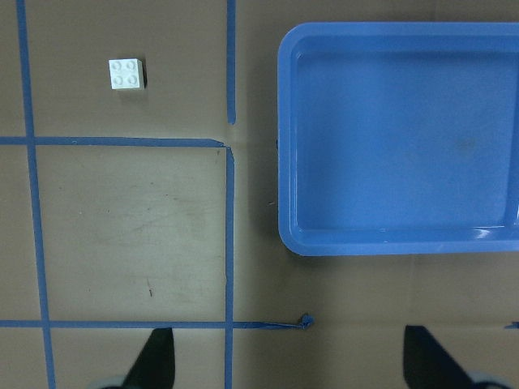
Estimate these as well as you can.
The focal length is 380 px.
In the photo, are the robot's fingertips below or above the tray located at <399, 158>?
below
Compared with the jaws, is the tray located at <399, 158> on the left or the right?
right
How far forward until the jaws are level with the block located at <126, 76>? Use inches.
roughly 10.4 in
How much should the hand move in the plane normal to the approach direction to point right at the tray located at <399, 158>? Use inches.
5.7 in to the right / 2.7 in up
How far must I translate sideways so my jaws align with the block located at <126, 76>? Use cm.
16.0 cm to the left
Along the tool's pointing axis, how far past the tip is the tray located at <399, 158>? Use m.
roughly 0.289 m
